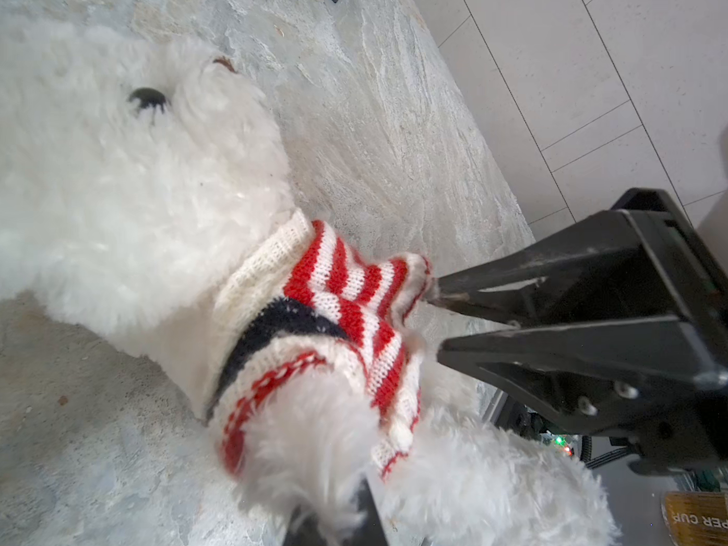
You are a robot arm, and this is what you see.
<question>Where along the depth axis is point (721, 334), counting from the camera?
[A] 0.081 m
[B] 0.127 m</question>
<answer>B</answer>
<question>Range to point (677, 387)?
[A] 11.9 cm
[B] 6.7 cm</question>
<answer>A</answer>
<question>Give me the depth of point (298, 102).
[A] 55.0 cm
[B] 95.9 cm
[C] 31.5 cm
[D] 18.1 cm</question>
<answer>C</answer>
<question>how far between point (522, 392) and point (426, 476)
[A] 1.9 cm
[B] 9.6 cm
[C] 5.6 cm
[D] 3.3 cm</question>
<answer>C</answer>
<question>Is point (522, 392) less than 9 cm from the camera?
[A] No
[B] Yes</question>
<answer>A</answer>
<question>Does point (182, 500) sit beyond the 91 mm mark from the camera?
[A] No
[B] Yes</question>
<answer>B</answer>
